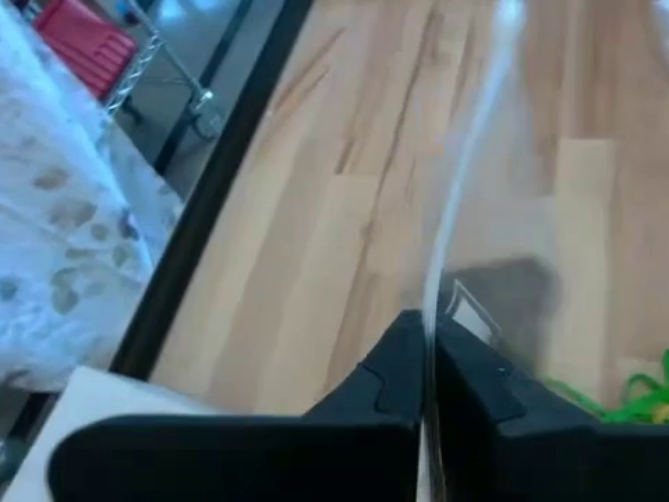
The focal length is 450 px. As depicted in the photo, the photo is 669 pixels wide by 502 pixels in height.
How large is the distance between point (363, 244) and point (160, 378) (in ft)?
0.596

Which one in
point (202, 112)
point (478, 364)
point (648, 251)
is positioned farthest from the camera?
point (202, 112)

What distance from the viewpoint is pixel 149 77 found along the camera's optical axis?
207.9 cm

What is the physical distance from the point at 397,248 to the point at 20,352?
1.139 metres

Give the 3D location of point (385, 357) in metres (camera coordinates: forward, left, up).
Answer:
(0.077, -0.009, -0.018)

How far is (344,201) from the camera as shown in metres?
0.367

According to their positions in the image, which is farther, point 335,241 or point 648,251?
point 335,241

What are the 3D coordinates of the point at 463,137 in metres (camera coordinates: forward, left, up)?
(0.354, -0.104, 0.091)

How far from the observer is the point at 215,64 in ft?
6.832

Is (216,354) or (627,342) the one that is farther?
(216,354)

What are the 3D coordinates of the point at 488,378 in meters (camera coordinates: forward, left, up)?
(0.068, -0.024, -0.020)

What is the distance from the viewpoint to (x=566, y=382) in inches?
9.75

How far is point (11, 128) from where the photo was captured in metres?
1.059

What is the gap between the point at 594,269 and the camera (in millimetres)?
271

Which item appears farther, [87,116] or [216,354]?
[87,116]

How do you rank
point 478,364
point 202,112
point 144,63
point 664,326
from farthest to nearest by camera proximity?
point 202,112, point 144,63, point 664,326, point 478,364

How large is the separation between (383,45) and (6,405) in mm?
1681

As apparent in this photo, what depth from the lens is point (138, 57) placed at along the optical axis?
1464 millimetres

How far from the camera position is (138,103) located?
2.044 m

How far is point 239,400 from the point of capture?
1.045ft

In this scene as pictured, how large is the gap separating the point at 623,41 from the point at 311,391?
0.366m

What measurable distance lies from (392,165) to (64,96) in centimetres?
112.4
